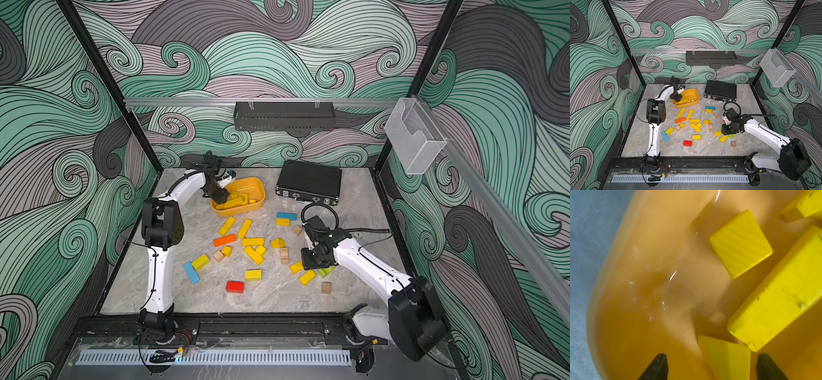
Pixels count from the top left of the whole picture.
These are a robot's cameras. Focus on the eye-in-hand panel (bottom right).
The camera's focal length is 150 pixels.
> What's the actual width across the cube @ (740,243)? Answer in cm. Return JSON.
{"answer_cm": 3.0}
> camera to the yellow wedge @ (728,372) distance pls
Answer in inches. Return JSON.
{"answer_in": 4.5}
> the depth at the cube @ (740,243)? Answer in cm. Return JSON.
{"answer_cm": 9.5}
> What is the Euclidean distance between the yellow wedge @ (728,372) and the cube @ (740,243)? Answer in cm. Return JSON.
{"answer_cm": 8.8}
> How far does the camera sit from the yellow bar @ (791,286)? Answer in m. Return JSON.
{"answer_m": 0.102}
